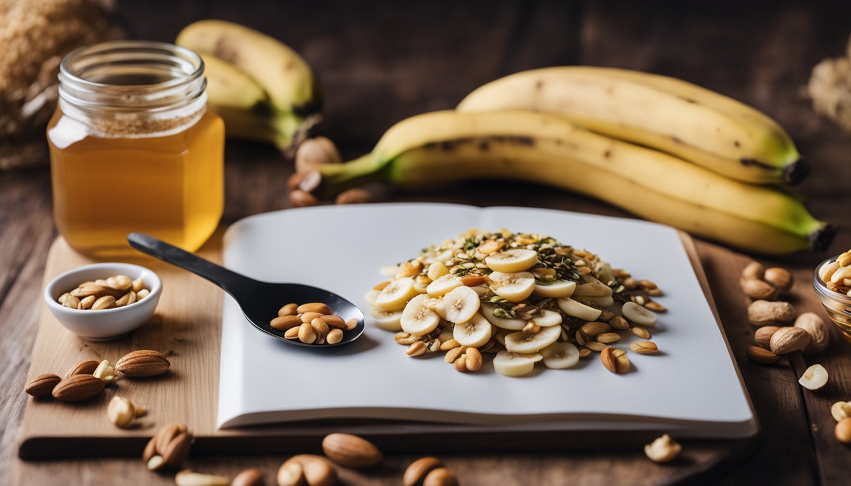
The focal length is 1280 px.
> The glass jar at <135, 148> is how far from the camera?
about 68.0 centimetres
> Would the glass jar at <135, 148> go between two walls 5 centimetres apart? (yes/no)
no
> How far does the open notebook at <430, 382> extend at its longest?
about 23.8 centimetres
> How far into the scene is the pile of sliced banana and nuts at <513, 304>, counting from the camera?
about 61.8 centimetres
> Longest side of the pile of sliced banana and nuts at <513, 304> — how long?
about 14.6 centimetres
